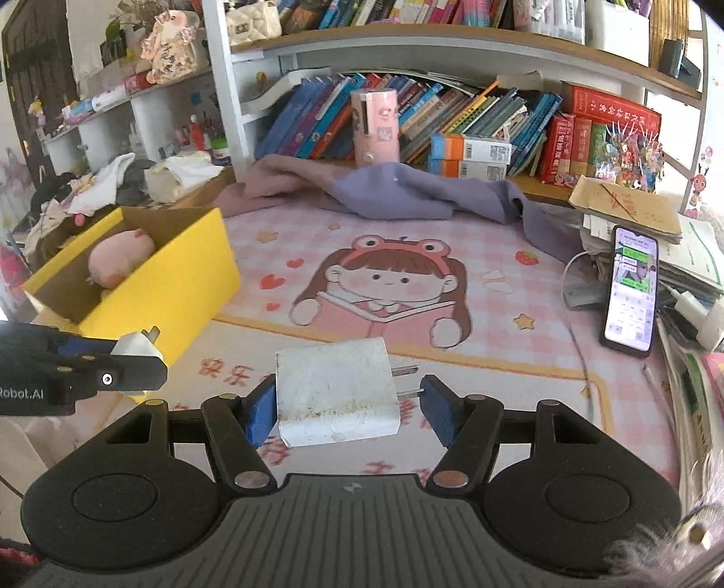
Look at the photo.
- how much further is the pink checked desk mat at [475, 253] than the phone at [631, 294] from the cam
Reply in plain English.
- The camera's distance to the pink checked desk mat at [475, 253] is greater than its distance to the phone at [631, 294] by 15.2 cm.
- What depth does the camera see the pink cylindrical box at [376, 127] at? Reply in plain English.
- The pink cylindrical box at [376, 127] lies at roughly 52.8 cm from the camera.
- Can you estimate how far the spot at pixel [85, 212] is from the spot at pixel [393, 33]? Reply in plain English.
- The spot at pixel [393, 33] and the spot at pixel [85, 212] sit about 84.0 cm from each other.
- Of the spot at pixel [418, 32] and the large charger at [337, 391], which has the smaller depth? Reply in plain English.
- Looking at the spot at pixel [418, 32] and the large charger at [337, 391], the camera sits closer to the large charger at [337, 391].
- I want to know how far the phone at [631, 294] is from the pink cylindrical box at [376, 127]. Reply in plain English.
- The direct distance between the phone at [631, 294] and the pink cylindrical box at [376, 127] works out to 47.2 cm.
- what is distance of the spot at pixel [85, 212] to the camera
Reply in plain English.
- The image puts the spot at pixel [85, 212] at a depth of 66.8 cm.
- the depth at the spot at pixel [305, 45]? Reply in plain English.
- In camera coordinates, the spot at pixel [305, 45] has a depth of 55.4 cm.
